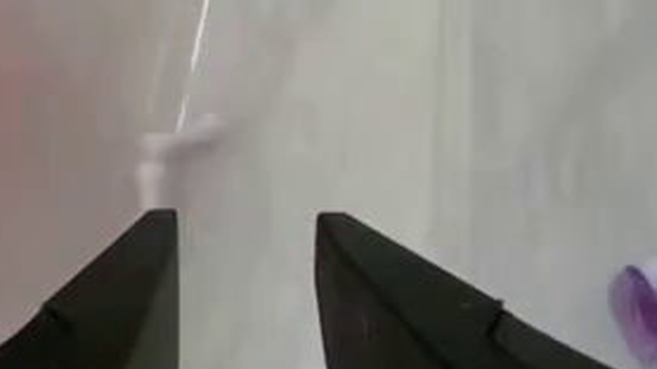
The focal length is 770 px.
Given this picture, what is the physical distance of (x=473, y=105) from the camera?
240mm

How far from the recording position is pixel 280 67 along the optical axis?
0.24 meters

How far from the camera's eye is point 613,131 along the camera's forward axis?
0.24 meters

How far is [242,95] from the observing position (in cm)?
23.3

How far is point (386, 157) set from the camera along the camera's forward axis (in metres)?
0.23

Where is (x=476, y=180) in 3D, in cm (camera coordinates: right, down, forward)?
(4.0, -0.2, 23.0)

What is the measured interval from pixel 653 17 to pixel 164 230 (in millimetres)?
212

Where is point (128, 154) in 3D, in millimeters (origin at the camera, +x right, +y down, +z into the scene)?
(-59, -8, 221)

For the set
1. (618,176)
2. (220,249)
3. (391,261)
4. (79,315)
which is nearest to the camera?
(79,315)

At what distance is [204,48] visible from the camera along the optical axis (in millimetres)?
238

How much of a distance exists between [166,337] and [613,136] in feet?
0.61

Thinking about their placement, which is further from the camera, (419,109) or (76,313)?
(419,109)

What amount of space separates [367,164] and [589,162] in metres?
0.06

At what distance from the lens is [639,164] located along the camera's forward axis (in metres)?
0.24

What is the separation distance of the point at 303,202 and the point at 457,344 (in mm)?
149

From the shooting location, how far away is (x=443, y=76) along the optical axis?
0.24 meters

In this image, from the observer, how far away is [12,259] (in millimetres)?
204

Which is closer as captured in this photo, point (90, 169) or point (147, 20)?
point (90, 169)

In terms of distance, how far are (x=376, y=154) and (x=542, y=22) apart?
2.86 inches

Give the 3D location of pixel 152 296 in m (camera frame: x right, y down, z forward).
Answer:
(-0.018, 0.011, 0.077)

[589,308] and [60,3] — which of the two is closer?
[589,308]

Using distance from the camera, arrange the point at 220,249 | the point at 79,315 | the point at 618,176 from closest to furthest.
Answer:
the point at 79,315
the point at 220,249
the point at 618,176
